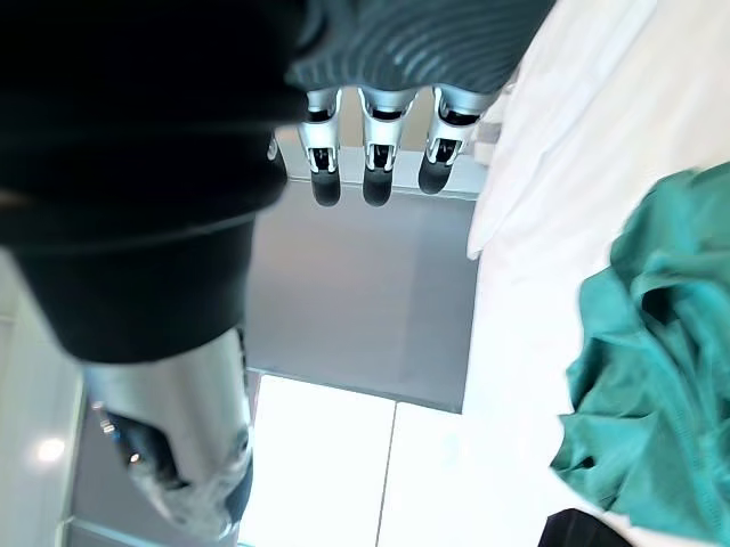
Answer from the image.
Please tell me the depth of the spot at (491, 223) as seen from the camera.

880 millimetres.

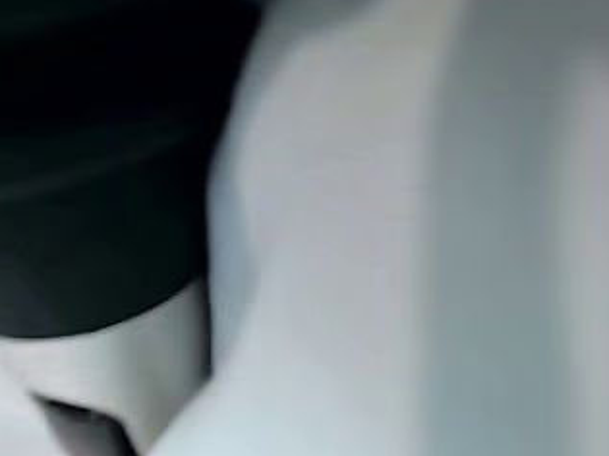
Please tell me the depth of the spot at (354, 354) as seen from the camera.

94 millimetres.

